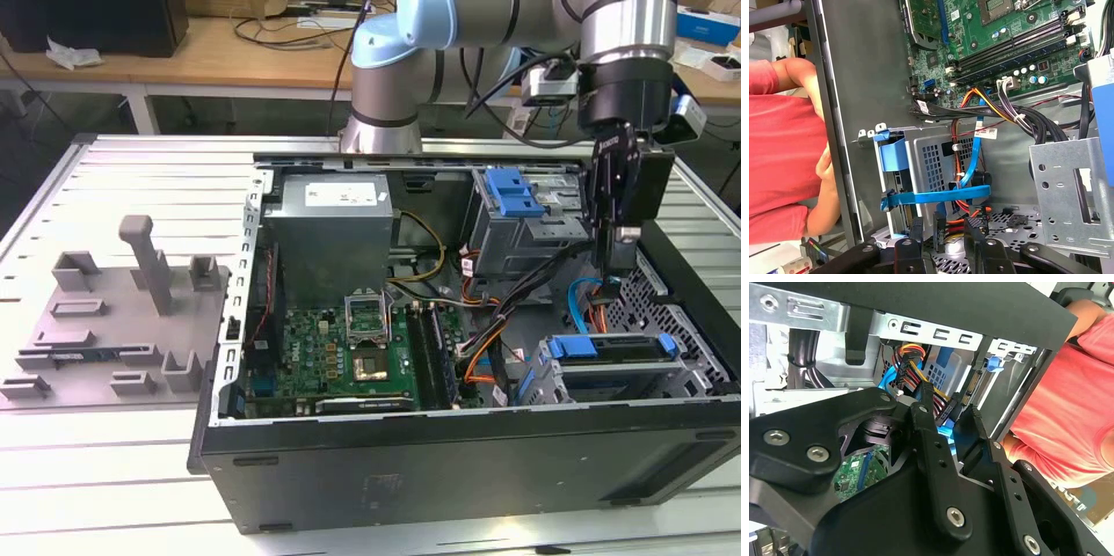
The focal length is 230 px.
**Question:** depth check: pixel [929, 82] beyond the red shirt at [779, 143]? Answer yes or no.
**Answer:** no

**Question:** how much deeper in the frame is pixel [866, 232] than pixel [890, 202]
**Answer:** 9.4 centimetres

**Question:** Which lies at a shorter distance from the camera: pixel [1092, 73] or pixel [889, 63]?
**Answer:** pixel [1092, 73]

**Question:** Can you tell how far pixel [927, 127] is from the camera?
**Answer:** 24.7 centimetres

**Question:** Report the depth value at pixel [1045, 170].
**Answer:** 12.5 centimetres

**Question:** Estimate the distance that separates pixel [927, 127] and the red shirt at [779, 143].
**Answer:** 58.2 centimetres

